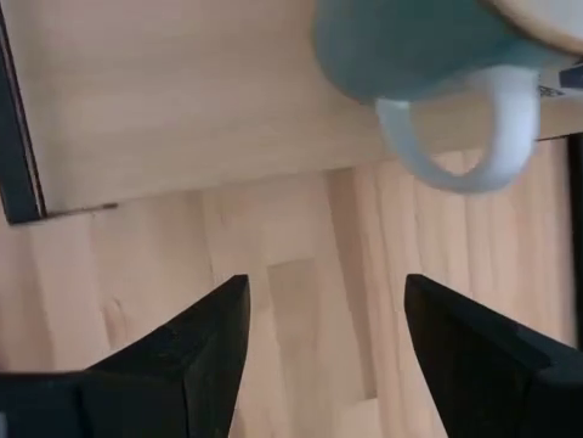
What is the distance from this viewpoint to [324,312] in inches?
14.62

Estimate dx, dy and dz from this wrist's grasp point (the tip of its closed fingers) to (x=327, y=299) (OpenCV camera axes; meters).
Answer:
(0.022, 0.057, 0.262)

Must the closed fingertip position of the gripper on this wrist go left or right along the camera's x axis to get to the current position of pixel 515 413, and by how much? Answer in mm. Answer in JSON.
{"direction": "right", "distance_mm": 24}

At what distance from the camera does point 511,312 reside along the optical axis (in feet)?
1.395

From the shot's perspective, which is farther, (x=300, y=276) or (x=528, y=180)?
(x=528, y=180)

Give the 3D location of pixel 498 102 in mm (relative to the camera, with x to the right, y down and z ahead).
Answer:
(62, -35, 117)

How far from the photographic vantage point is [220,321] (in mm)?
76

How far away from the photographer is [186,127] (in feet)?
0.627

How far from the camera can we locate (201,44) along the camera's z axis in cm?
19.0

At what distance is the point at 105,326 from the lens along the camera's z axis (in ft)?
1.083

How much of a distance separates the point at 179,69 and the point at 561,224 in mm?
436

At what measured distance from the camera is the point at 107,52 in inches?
7.08

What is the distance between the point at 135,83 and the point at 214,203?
0.163m

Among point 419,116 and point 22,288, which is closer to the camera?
point 419,116

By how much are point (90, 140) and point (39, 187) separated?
0.118ft

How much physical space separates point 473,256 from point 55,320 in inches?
15.52

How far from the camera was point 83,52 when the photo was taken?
177 millimetres

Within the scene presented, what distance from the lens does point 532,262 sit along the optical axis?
0.425 m

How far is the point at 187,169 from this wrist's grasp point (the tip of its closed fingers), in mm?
113

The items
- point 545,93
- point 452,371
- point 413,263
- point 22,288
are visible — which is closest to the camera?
point 452,371

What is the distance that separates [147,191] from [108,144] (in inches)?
1.09

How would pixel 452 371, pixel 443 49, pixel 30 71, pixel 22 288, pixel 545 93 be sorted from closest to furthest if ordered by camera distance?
pixel 452 371, pixel 443 49, pixel 30 71, pixel 545 93, pixel 22 288

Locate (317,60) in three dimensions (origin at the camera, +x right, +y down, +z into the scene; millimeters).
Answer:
(14, -82, 204)

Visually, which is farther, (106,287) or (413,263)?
(413,263)

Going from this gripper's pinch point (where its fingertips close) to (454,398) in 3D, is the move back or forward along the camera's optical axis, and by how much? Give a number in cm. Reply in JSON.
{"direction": "back", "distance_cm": 2.9}

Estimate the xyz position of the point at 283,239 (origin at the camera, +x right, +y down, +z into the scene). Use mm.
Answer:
(-7, 18, 355)

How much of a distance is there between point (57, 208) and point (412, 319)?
16.0 cm
